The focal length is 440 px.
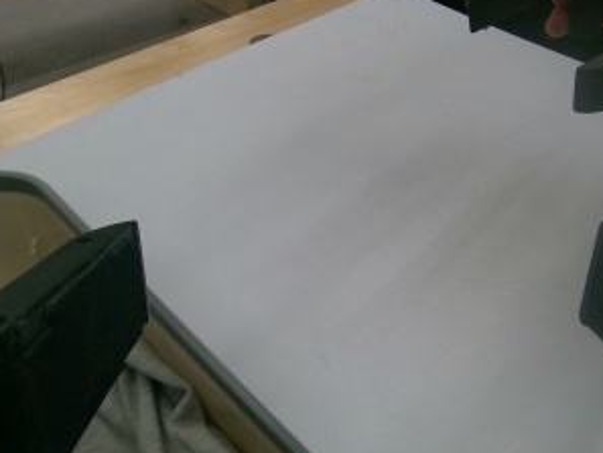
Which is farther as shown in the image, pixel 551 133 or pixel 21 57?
pixel 21 57

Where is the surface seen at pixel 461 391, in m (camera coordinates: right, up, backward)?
(0.099, -0.102, -0.267)

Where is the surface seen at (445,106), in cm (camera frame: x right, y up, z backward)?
(15.5, 12.9, -46.8)

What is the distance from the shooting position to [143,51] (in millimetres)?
540

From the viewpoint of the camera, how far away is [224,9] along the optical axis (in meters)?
2.00

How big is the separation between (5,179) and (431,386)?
0.27 m

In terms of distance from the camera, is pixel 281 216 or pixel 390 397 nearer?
pixel 390 397

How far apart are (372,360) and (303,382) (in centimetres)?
4.6

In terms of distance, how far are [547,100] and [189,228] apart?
42.1 cm

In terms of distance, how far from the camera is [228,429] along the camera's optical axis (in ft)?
0.65

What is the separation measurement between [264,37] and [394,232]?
36.4 cm

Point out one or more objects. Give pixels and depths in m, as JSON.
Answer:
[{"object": "cloth", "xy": [130, 421], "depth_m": 0.208}]

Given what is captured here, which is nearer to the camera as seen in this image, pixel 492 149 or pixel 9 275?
pixel 9 275

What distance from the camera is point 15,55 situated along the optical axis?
1.69m

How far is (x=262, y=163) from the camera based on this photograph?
0.39 metres

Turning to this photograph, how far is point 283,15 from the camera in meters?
0.63

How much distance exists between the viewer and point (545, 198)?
1.263ft

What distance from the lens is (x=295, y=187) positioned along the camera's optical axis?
375 mm
